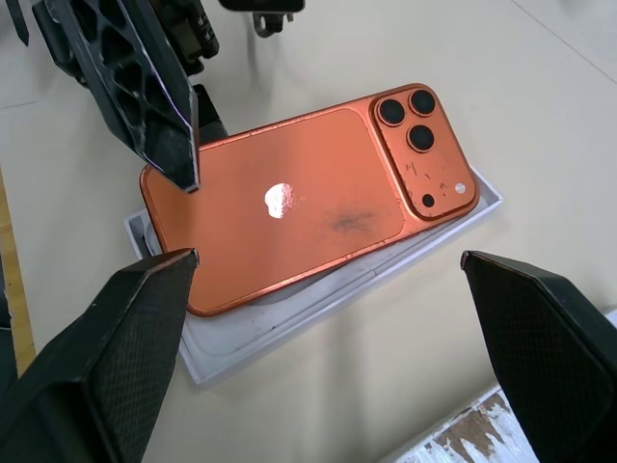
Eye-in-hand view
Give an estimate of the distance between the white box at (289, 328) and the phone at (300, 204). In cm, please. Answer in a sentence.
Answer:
As the crow flies, the white box at (289, 328) to the phone at (300, 204) is 6.0 centimetres.
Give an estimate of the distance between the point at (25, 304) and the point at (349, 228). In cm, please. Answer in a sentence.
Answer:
As the crow flies, the point at (25, 304) to the point at (349, 228) is 15.5 centimetres.
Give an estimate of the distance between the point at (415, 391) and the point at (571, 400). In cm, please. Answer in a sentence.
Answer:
As the crow flies, the point at (415, 391) to the point at (571, 400) is 11.8 centimetres.
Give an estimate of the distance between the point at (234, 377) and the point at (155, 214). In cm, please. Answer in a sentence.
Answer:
As the crow flies, the point at (234, 377) to the point at (155, 214) is 8.3 centimetres.
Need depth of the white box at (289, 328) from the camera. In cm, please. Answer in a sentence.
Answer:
The white box at (289, 328) sits 18.2 centimetres from the camera.
